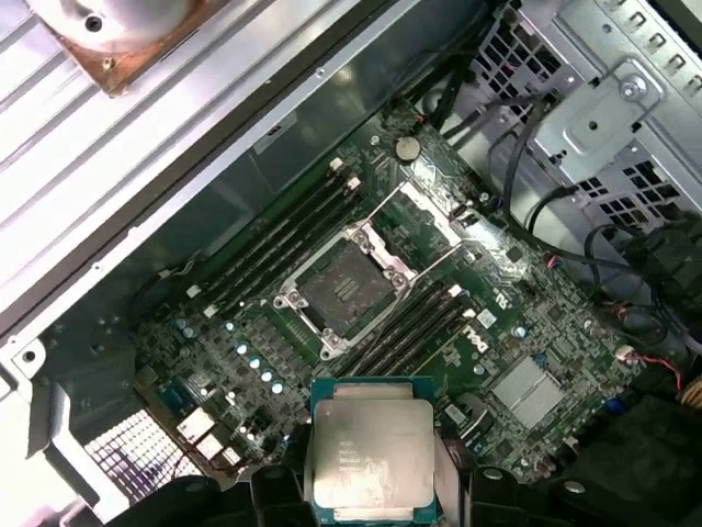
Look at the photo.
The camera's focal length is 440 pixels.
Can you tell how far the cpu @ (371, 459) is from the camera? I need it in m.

Around 0.152 metres

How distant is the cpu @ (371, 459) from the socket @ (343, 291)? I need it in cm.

Around 20.3 centimetres

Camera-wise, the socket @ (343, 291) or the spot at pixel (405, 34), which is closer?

The spot at pixel (405, 34)

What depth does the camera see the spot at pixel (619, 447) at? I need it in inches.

Around 12.0 inches

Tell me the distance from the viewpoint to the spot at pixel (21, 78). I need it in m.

Around 0.369 metres

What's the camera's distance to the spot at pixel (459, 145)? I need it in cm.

Around 37.3 centimetres

